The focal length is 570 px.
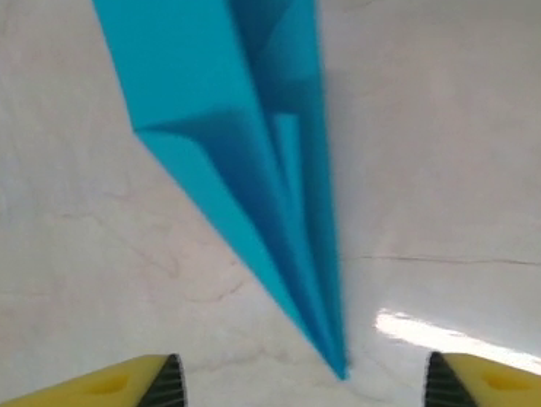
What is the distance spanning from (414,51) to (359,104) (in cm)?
2.5

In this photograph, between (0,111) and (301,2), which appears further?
(0,111)

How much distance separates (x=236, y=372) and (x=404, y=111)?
0.440ft

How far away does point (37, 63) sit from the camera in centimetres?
29.0

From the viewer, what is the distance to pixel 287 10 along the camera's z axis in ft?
0.62

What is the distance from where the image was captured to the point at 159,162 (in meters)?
0.24

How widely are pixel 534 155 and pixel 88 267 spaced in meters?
0.23

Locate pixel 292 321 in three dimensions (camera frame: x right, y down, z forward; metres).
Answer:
(0.008, 0.044, 0.218)

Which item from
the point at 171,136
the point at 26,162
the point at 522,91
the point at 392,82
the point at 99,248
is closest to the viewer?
the point at 522,91

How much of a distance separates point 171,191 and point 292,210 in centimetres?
7.9

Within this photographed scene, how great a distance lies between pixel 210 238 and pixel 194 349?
0.06m

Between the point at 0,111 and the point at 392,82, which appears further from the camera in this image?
the point at 0,111

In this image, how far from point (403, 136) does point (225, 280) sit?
101 millimetres

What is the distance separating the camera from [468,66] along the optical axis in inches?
6.15

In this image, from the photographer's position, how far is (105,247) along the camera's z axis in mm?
285

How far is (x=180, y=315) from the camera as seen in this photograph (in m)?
0.26

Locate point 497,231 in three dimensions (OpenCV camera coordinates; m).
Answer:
(0.065, 0.008, 0.162)

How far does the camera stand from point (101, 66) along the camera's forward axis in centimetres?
25.8

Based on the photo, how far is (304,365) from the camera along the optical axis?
0.720ft

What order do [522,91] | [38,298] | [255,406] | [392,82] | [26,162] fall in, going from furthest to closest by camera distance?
[38,298] > [26,162] > [255,406] > [392,82] > [522,91]

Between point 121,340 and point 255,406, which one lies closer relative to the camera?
point 255,406

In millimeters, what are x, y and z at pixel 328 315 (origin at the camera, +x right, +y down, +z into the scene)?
(20, 38, 199)

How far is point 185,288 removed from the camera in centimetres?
25.3
